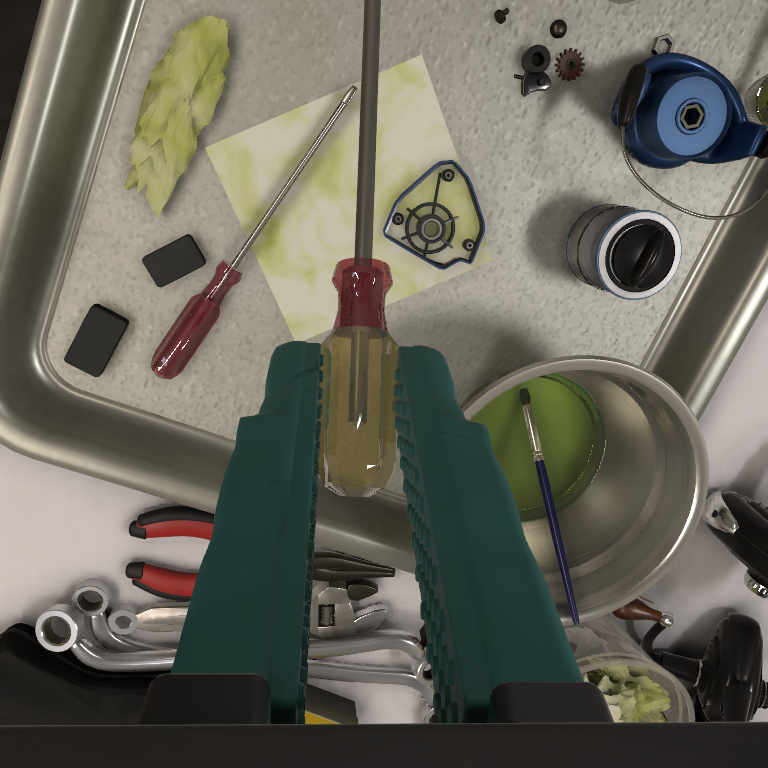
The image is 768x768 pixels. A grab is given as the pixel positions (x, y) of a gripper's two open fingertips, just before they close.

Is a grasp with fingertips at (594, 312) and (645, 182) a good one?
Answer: Yes

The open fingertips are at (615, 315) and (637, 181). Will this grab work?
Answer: Yes

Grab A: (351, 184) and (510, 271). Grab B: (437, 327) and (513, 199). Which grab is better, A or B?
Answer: A

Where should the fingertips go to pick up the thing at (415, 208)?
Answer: [[410, 282], [473, 140]]

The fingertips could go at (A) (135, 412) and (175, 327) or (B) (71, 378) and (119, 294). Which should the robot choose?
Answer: B

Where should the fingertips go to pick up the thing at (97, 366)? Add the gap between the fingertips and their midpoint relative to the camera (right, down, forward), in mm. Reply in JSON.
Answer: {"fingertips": [[70, 377], [122, 296]], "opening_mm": 46, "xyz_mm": [-130, -21, 314]}

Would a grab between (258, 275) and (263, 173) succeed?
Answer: No

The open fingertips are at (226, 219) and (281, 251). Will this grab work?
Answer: Yes

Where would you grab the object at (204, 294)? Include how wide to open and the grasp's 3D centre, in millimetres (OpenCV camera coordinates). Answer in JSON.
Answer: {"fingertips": [[228, 218], [279, 252]], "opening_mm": 26, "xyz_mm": [-57, -66, 307]}

